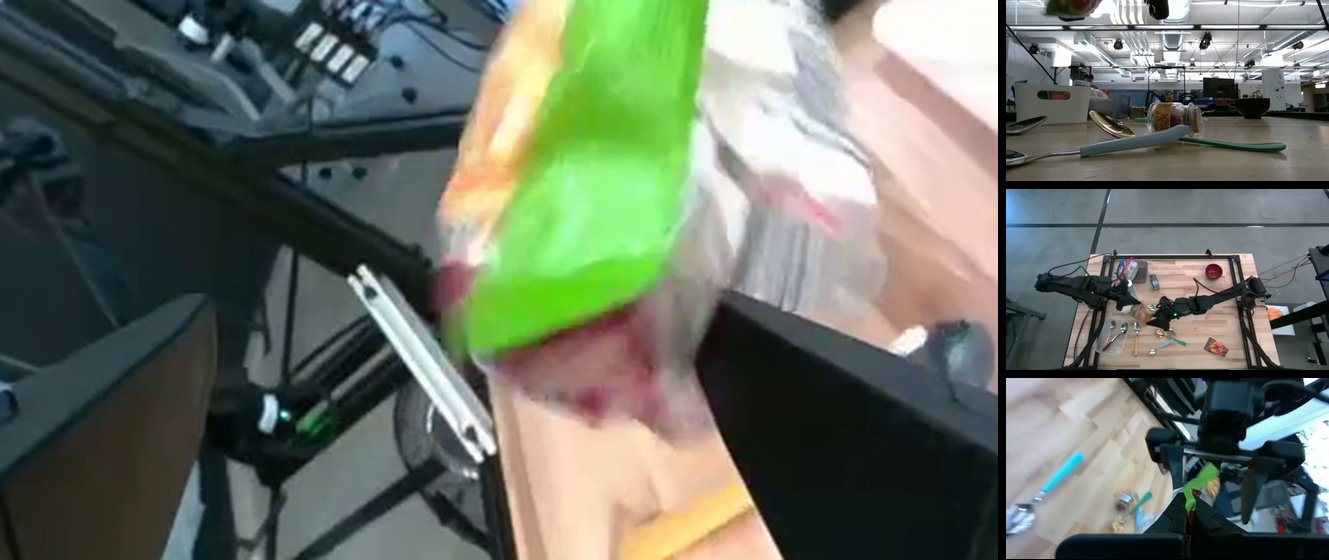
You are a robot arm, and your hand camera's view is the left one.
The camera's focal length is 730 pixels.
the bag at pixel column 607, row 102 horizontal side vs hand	Right.
